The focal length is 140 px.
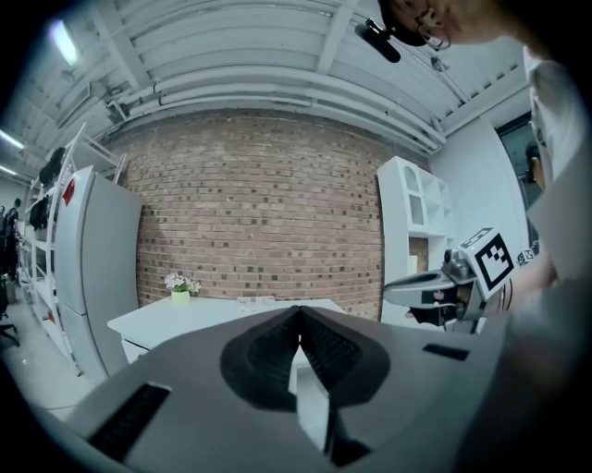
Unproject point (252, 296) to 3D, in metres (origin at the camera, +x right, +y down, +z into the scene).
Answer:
(-0.313, 0.437, 0.957)

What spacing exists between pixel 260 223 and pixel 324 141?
1.011 metres

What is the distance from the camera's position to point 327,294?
3.457 feet

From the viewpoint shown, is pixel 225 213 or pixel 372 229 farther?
pixel 372 229

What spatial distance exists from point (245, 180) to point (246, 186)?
0.166 feet

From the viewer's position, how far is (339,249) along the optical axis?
3.636ft

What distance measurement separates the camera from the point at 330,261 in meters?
1.084

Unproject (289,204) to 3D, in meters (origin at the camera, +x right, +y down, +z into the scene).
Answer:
(-0.044, -0.254, 1.073)

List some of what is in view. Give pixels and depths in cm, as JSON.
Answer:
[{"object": "red brick wall", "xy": [259, 212], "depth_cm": 102.6}]

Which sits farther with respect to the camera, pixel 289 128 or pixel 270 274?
pixel 289 128

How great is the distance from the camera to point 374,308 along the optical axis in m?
1.115

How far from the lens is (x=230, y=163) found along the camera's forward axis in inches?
40.26

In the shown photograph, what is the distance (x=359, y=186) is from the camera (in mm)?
1208

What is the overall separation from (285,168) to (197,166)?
0.760 m

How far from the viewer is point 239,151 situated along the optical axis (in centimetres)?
104.5

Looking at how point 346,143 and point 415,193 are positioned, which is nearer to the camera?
point 415,193

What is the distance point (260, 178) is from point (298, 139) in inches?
21.60

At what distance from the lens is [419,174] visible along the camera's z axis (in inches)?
38.68
